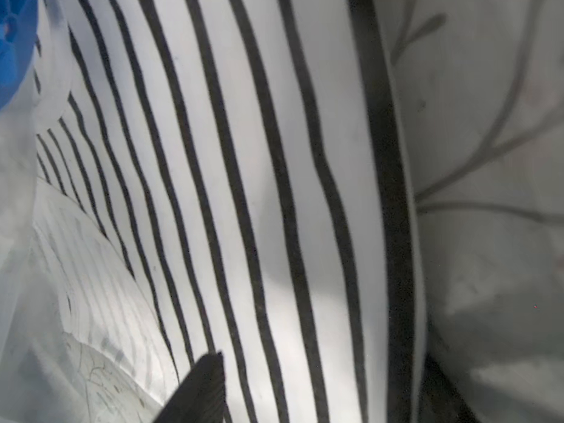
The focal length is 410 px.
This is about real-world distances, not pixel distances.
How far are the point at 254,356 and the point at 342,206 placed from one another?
73 millimetres

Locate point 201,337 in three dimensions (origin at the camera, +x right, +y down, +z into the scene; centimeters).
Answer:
(-2.8, 4.2, 16.3)

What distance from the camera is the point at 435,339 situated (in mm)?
90

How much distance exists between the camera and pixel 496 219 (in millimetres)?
68

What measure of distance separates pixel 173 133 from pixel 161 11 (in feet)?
0.106

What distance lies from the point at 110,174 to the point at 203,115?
75mm

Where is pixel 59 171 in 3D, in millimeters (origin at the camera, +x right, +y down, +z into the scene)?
(-107, -20, 210)

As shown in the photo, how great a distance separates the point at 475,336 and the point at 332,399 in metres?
0.048

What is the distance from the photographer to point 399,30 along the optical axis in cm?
6.5

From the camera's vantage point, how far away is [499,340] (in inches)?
3.07

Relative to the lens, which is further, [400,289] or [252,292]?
[252,292]

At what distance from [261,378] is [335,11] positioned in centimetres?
11.1

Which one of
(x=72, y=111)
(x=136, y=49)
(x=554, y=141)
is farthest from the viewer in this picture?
(x=72, y=111)

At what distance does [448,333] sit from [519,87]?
5.0 centimetres

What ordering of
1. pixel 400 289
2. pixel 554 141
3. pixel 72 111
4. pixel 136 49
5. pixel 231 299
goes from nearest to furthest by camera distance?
pixel 554 141, pixel 400 289, pixel 136 49, pixel 231 299, pixel 72 111

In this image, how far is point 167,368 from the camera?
0.658 feet

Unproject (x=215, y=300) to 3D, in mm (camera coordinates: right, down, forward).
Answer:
(-21, 26, 144)

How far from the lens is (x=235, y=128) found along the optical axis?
9.9cm

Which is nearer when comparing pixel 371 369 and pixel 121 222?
pixel 371 369

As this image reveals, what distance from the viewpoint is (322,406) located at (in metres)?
0.123

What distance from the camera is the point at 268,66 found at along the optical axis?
0.083 meters

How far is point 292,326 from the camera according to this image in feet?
0.386

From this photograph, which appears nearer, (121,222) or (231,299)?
(231,299)
